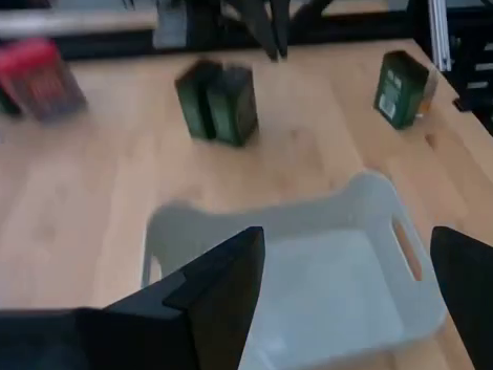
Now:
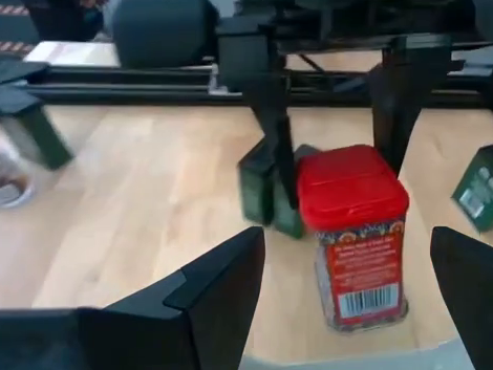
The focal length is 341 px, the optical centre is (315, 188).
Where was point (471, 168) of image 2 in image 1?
[382, 75]
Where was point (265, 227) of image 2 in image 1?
[210, 144]
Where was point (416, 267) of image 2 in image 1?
[341, 160]
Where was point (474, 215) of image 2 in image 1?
[390, 116]
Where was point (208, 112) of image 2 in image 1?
[154, 63]
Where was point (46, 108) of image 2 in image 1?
hidden
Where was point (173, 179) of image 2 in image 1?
[126, 117]
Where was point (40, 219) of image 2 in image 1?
[8, 157]
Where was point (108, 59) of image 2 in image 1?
[54, 26]
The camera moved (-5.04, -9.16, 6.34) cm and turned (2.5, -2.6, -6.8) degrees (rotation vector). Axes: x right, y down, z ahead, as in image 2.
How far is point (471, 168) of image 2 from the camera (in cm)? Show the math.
Same point in image 1: (382, 75)
Lens distortion: small
Corrected for the turn = (382, 75) rotated by (-2.5, 2.6, 6.8) degrees = (409, 100)
Parallax in y = 100 - 168 = -68 px
Pixels from centre = 100 - 188 = -88 px
Depth = (focal length · move down - pixels from centre · move ahead) / parallax = (341 · (-9.16) - (-88) · 6.34) / (-68) = (-3123.56 - (-557.92)) / (-68) = -2565.64 / (-68) = 37.7 cm
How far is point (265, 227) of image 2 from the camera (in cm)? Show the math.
Same point in image 1: (210, 144)
Lens distortion: small
Corrected for the turn = (210, 144) rotated by (-2.5, 2.6, 6.8) degrees = (232, 148)
Parallax in y = 148 - 227 = -79 px
Pixels from centre = 148 - 188 = -40 px
Depth = (focal length · move down - pixels from centre · move ahead) / parallax = (341 · (-9.16) - (-40) · 6.34) / (-79) = (-3123.56 - (-253.6)) / (-79) = -2869.96 / (-79) = 36.3 cm
